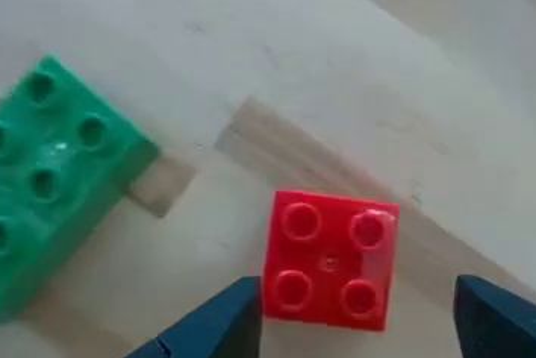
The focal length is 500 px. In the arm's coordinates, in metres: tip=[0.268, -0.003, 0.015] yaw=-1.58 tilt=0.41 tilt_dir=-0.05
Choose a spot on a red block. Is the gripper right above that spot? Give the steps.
Red block: at (332, 231)
Going straight down, the gripper lands at: (369, 298)
Gap right in the image: about -0.009 m
Gap up in the image: about 0.016 m
Image right, in the arm's axes = (cos(yaw), sin(yaw)) = (cos(-1.58), sin(-1.58)) = (-0.009, -1.000)
Image up, in the arm's axes = (-sin(yaw), cos(yaw)) = (1.000, -0.009)
Move = gap right * image right + gap up * image up = -0.009 * (-0.009, -1.000) + 0.016 * (1.000, -0.009) = (0.016, 0.009) m
Goal = tip + move = (0.268, -0.003) + (0.016, 0.009) = (0.284, 0.006) m
Distance to move = sqrt(0.016^2 + 0.009^2) = 0.018 m
Lined up (within 0.02 m)? 0.018 < 0.02, so yes
